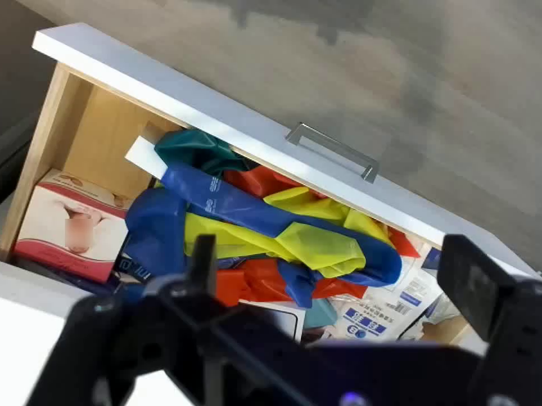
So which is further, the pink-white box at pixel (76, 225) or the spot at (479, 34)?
The spot at (479, 34)
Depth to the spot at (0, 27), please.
41.6 inches
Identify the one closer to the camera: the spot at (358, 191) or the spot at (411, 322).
The spot at (358, 191)
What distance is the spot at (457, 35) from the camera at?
51.6 inches
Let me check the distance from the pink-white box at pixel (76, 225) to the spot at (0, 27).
32.2 inches
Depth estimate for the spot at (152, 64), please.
22.3 inches
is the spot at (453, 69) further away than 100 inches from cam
No
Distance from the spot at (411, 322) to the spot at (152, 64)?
23.2 inches
